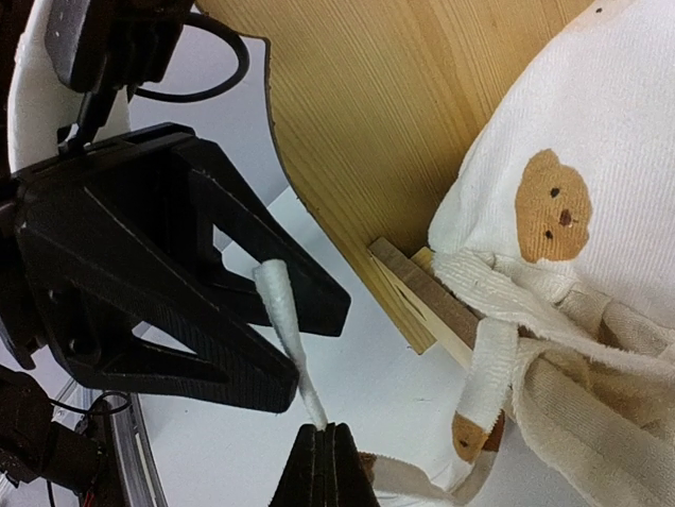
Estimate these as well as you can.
Prompt: Measured from the camera, is the point at column 42, row 273 farther than the point at column 143, row 484?
Options: Yes | No
Response: No

Prompt: How much distance separates the camera from the point at column 204, row 418?
Options: 28.7 centimetres | 46.5 centimetres
Response: 28.7 centimetres

Prompt: For this image, determine the depth of the point at column 481, row 178.
Options: 26.2 centimetres | 3.0 centimetres | 6.2 centimetres | 12.7 centimetres
Response: 12.7 centimetres

